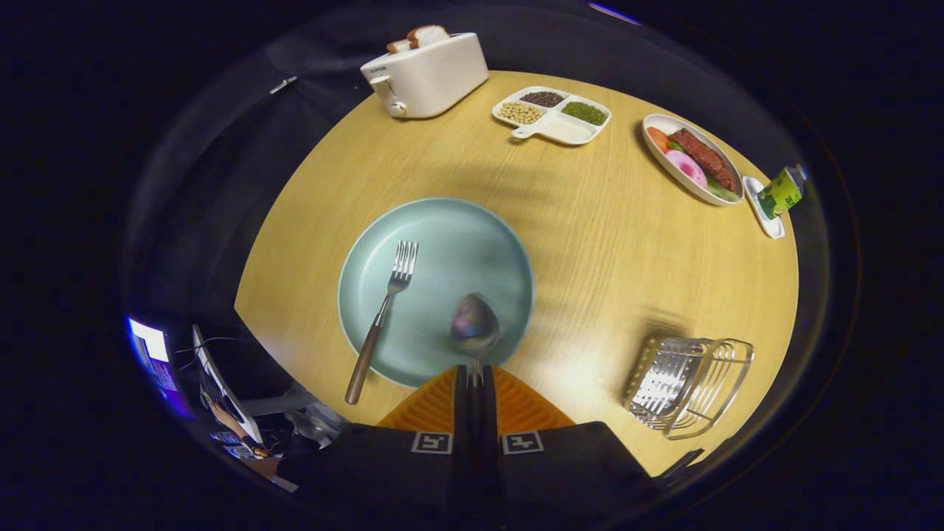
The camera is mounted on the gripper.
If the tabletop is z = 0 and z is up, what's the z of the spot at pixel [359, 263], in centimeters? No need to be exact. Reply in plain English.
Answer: It's 2 cm up.
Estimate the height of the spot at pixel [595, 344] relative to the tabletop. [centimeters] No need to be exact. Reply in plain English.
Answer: It's 0 cm up.
